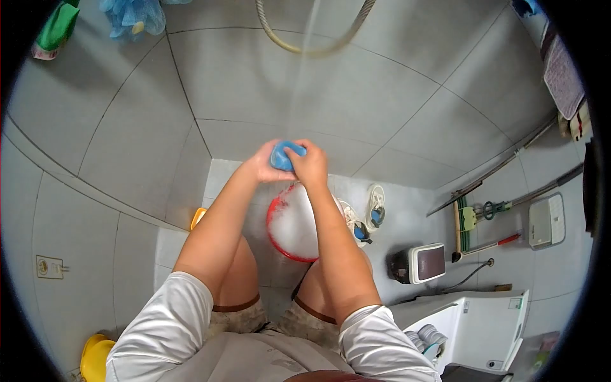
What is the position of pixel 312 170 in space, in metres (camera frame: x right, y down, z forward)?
(0.033, -0.038, 0.451)

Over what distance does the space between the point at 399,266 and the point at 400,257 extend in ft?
0.16

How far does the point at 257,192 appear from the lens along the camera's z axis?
101.8 cm

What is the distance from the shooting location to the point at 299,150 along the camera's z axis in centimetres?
48.2

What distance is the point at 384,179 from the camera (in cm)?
102.5

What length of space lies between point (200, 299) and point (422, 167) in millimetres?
1053

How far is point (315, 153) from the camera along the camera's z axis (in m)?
0.46

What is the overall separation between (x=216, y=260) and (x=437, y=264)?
918 millimetres

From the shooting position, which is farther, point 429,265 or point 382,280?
point 382,280

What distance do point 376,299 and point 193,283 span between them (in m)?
0.33

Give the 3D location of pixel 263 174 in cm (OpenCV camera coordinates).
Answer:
(-8.2, -2.9, 45.7)

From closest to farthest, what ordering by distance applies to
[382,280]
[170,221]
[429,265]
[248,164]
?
1. [248,164]
2. [170,221]
3. [429,265]
4. [382,280]

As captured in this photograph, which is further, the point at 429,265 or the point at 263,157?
the point at 429,265

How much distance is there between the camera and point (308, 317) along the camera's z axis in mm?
414

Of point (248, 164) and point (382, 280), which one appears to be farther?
point (382, 280)

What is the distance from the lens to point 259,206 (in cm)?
98.7

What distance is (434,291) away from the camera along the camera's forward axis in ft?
2.86

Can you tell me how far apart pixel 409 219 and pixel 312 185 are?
925mm

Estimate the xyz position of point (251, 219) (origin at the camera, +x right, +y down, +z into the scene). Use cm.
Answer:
(-23.6, 16.2, 96.1)

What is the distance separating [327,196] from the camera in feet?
1.45

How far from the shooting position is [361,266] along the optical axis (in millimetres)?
343

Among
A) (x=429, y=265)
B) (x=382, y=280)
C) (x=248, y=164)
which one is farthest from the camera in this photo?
(x=382, y=280)

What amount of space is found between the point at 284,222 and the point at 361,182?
512mm
